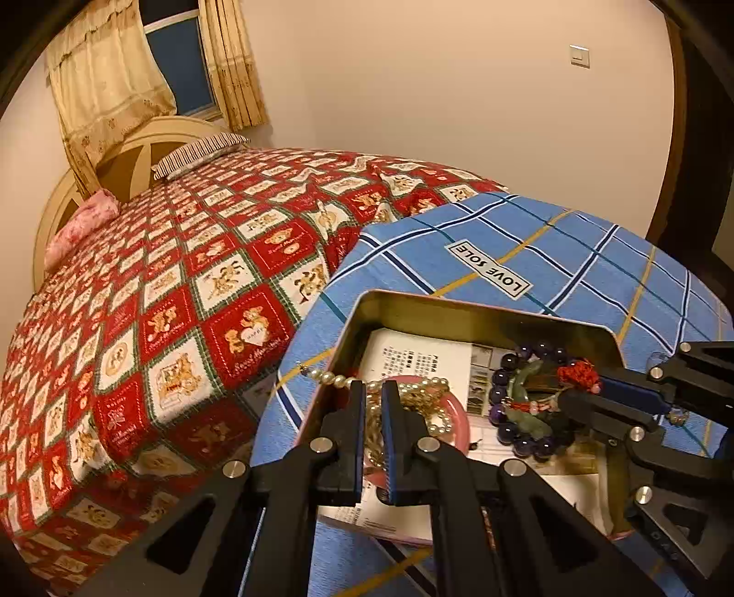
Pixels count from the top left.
Find the depth of the green jade pendant near (528,372). (Unit: mm) A rough figure will do. Tell me briefly. Somewhere near 171mm.
The open metal tin near (459,312) is how far from the blue checked cloth near (574,257)? (Unit: mm) A rough figure will do. Tell me briefly. I get 220mm.
Let me know whether the point at (476,183) is farther from the camera than 800mm. No.
Farther one, the blue checked cloth near (574,257) or the point at (530,309)? Tell me briefly. Farther: the blue checked cloth near (574,257)
Estimate the extra distance from the camera to the red patchwork quilt near (184,299) compared with the open metal tin near (459,312). (Unit: mm) A rough figure will do. Tell me briefly. The gap is 118mm.
Of the point at (250,121) and the point at (562,161), which lies nearer to the camera? Tell me briefly. I'd say the point at (562,161).
